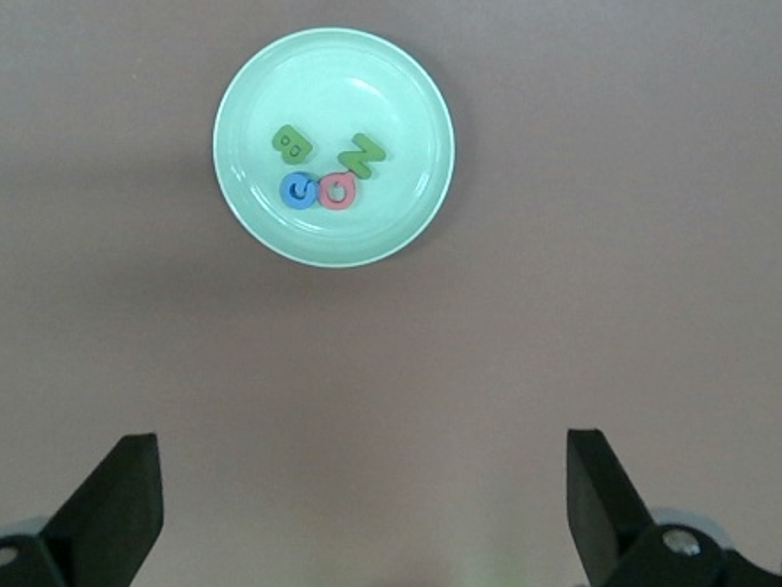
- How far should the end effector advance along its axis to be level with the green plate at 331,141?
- 42.8 cm
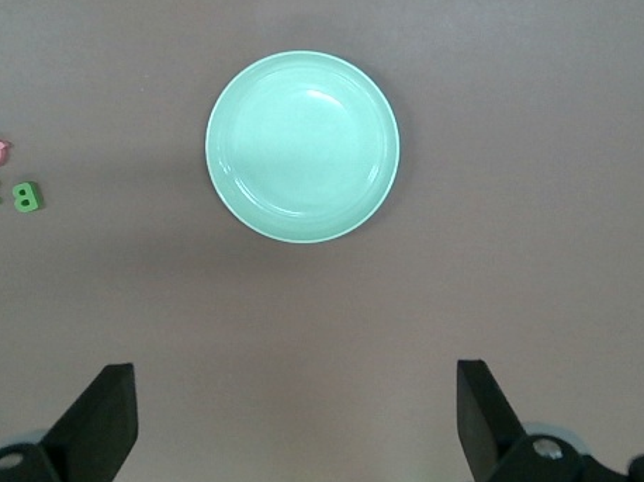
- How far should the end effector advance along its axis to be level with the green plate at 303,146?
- 41.8 cm
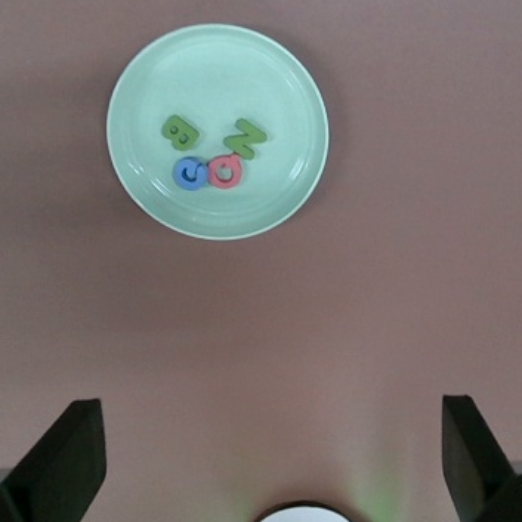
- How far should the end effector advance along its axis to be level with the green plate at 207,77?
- 36.9 cm
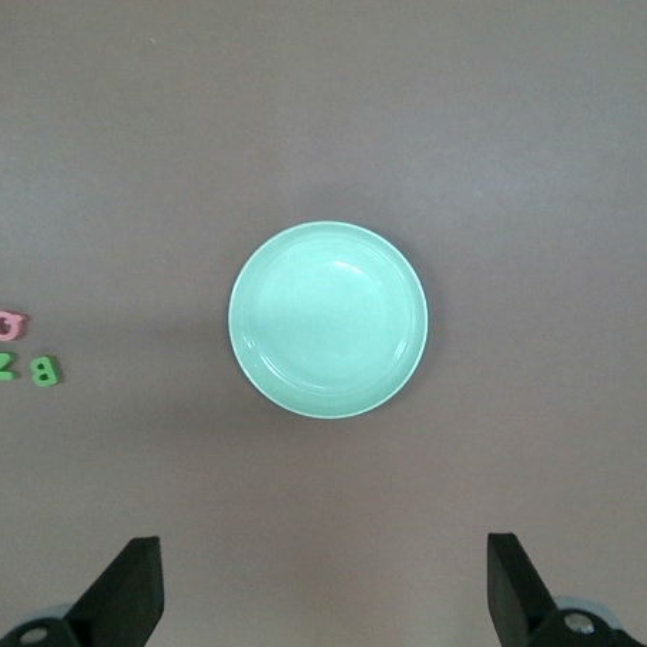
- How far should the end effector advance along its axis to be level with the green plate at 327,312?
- 41.0 cm
